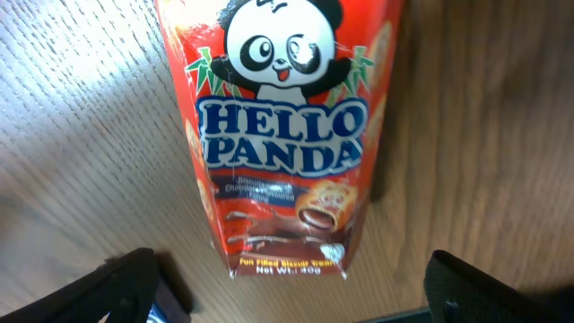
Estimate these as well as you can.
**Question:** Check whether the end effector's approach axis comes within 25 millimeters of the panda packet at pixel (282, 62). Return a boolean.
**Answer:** False

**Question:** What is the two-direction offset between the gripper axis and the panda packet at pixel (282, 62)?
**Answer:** 1 millimeter to the left, 61 millimeters up

